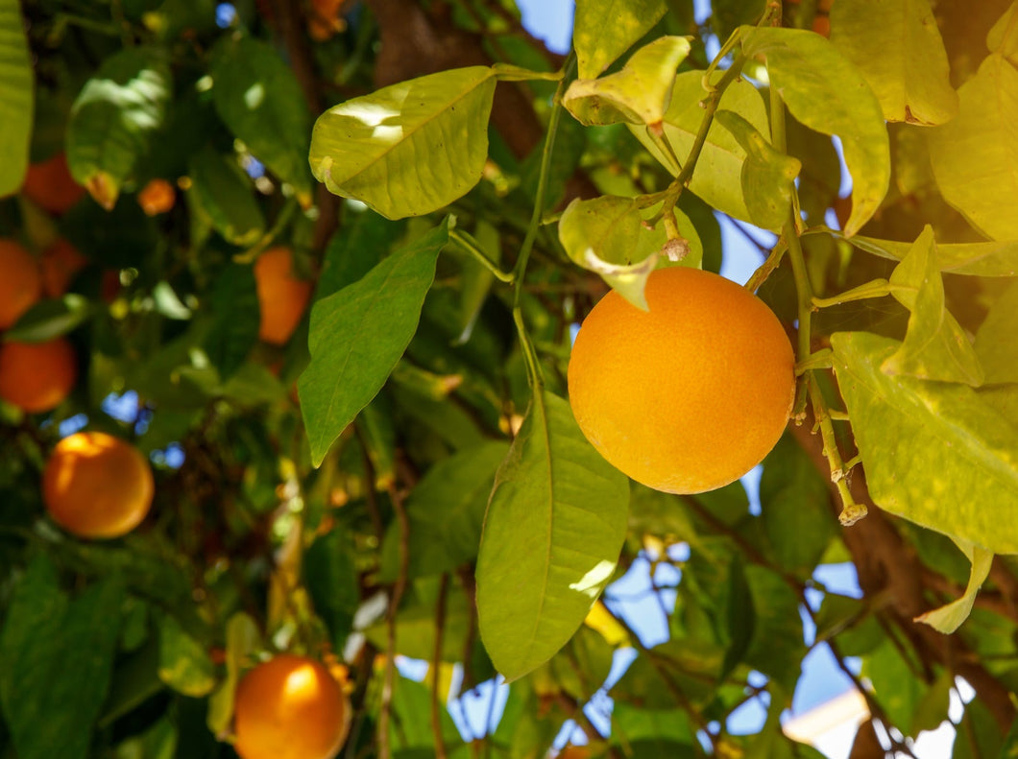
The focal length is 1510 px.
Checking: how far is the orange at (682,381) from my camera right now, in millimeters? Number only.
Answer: 459
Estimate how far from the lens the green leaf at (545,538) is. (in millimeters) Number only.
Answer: 522
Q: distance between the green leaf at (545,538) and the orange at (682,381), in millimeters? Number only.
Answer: 92
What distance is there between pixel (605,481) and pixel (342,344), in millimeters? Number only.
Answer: 105
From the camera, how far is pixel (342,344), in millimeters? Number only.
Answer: 498
